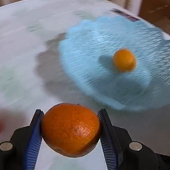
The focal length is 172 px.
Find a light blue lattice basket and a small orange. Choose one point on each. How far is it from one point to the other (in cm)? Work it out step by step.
Light blue lattice basket: pixel (141, 89), depth ~ 26.6 cm
Small orange: pixel (124, 60), depth ~ 27.6 cm
Gap in the image plane ~ 5.6 cm
Depth gap = 27.6 - 26.6 = 1.0 cm
Distance = sqrt(gap in the image plane**2 + depth gap**2) = sqrt(5.6**2 + 1.0**2) = 5.7 cm
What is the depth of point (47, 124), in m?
0.10
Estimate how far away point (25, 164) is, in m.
0.07
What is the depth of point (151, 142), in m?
0.20
